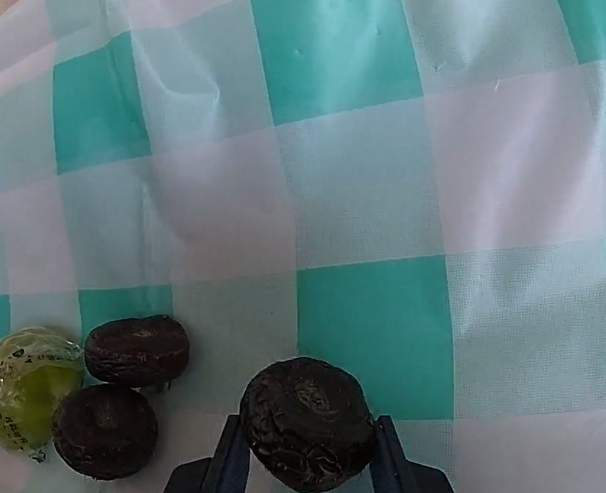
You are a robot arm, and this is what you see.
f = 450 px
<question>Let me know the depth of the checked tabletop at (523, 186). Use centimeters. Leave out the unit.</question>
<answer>13.3</answer>
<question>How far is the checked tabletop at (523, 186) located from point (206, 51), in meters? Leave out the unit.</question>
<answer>0.129</answer>
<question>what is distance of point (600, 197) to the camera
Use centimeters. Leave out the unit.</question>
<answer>12.1</answer>
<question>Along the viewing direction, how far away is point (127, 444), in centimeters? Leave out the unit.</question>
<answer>13.4</answer>
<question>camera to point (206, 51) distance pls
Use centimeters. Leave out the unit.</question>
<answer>16.6</answer>
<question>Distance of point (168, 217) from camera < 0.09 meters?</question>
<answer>nope</answer>
